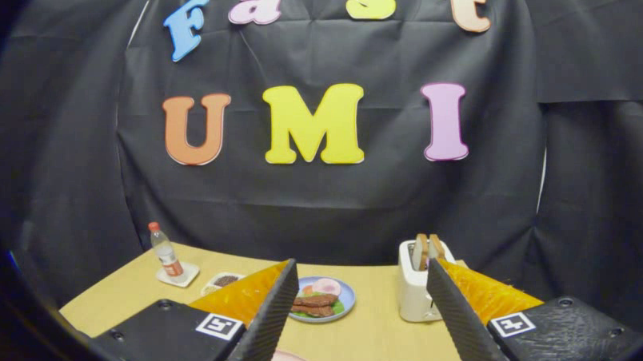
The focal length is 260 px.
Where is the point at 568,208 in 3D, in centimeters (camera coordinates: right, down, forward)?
(76.1, 13.8, 52.5)

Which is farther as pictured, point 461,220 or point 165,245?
point 461,220

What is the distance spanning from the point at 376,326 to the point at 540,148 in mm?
824

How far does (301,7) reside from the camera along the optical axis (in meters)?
0.793

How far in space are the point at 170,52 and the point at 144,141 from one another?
1.559ft

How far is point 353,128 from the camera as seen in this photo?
84.0 cm

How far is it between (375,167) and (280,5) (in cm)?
84.4

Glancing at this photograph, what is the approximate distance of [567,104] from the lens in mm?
494

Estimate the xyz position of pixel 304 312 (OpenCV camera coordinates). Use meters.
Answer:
(-0.056, 0.368, 0.544)

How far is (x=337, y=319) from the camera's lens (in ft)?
1.779

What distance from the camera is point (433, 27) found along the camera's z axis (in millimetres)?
704

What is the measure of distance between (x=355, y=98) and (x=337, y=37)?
0.285 meters

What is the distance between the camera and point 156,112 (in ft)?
3.020

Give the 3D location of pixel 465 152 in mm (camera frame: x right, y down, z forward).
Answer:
(477, -97, 762)

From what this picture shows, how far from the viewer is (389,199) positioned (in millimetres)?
848

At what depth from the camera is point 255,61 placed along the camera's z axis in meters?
0.849

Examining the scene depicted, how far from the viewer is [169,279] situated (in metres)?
0.635

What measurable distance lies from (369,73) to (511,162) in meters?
0.612

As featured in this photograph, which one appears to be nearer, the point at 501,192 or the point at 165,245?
the point at 165,245

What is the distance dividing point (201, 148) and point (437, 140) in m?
0.864

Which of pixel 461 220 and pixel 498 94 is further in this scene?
pixel 461 220
